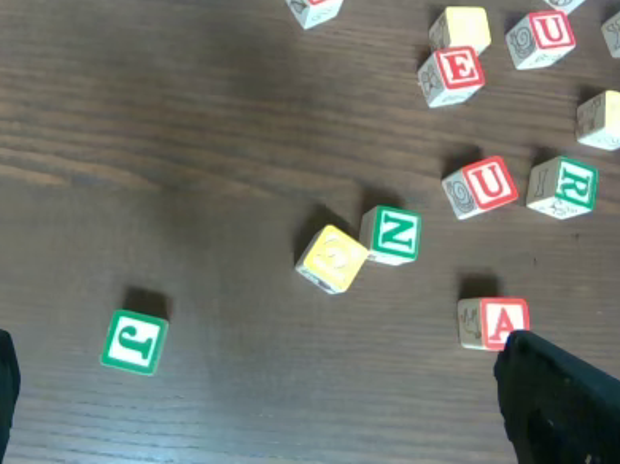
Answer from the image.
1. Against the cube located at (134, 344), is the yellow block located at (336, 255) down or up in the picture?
up
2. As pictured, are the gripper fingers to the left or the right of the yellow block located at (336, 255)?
left
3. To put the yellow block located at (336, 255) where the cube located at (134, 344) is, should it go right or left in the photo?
left
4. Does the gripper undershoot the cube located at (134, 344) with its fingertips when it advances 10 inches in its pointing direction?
no
